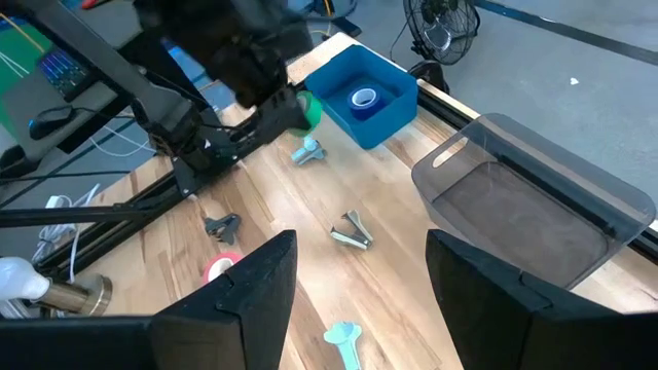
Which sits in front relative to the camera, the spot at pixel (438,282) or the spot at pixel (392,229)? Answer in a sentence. The spot at pixel (438,282) is closest.
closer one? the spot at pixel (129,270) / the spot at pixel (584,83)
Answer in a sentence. The spot at pixel (129,270) is closest.
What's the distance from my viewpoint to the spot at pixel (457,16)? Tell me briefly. 1734 millimetres or so.
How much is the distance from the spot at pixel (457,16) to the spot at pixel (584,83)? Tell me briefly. Somewhere around 688 millimetres.
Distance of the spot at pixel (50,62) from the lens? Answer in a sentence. I'd say 1046 millimetres.
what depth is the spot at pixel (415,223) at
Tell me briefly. Around 447 millimetres.
